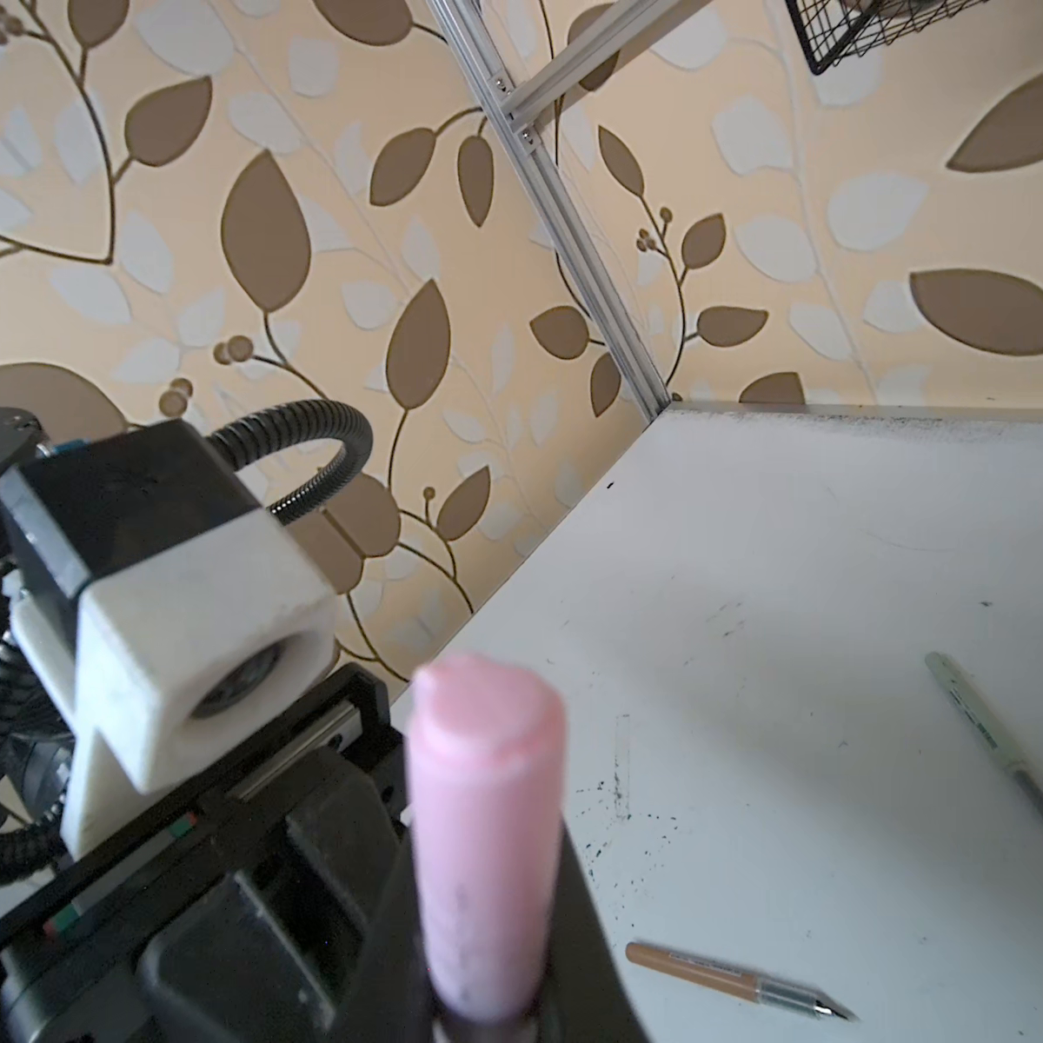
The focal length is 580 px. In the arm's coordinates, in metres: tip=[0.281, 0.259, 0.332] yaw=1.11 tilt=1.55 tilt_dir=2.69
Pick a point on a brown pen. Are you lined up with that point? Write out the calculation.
Brown pen: at (729, 979)
Going straight down, the gripper lands: below the picture
Offset right in the picture ≈ -0.042 m
Offset up in the picture ≈ 0.119 m
Picture right, in the arm's axes = (cos(yaw), sin(yaw)) = (cos(1.11), sin(1.11)) = (0.445, 0.896)
Picture up, in the arm's axes = (-sin(yaw), cos(yaw)) = (-0.896, 0.445)
Move = offset right · picture right + offset up · picture up = -0.042 · (0.445, 0.896) + 0.119 · (-0.896, 0.445) = (-0.125, 0.015) m
New position = tip + move = (0.281, 0.259) + (-0.125, 0.015) = (0.156, 0.274) m
Distance to move = √((-0.125)² + 0.015²) = 0.126 m
Lined up (within 0.02 m)? 0.126 ≥ 0.02, so no
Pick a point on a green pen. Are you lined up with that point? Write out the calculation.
Green pen: at (943, 667)
Going straight down, the gripper lands: below the picture
Offset right in the picture ≈ 0.154 m
Offset up in the picture ≈ 0.233 m
Picture right, in the arm's axes = (cos(yaw), sin(yaw)) = (cos(1.11), sin(1.11)) = (0.445, 0.896)
Picture up, in the arm's axes = (-sin(yaw), cos(yaw)) = (-0.896, 0.445)
Move = offset right · picture right + offset up · picture up = 0.154 · (0.445, 0.896) + 0.233 · (-0.896, 0.445) = (-0.140, 0.242) m
New position = tip + move = (0.281, 0.259) + (-0.140, 0.242) = (0.141, 0.501) m
Distance to move = √((-0.140)² + 0.242²) = 0.280 m
Lined up (within 0.02 m)? 0.280 ≥ 0.02, so no
